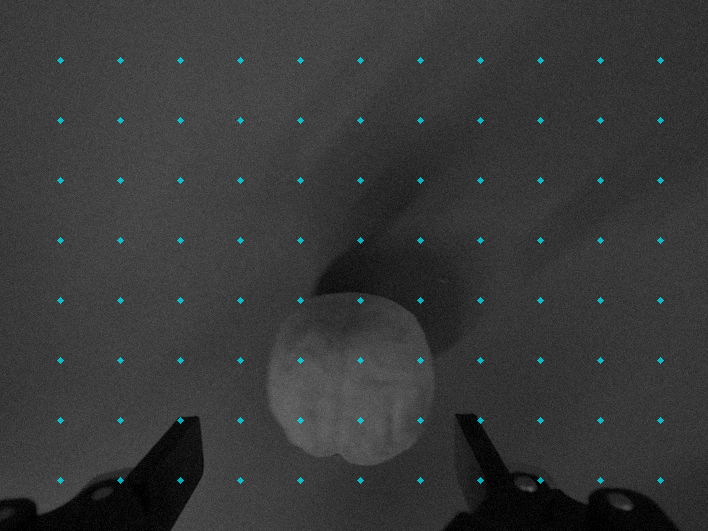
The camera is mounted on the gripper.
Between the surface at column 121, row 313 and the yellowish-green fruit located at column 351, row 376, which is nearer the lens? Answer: the yellowish-green fruit located at column 351, row 376
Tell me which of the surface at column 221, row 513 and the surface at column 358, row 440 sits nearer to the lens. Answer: the surface at column 358, row 440
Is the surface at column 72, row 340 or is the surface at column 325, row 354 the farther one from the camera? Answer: the surface at column 72, row 340
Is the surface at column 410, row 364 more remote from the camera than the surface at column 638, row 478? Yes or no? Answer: no
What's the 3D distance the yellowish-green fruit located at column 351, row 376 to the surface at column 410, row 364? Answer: about 2.5 centimeters
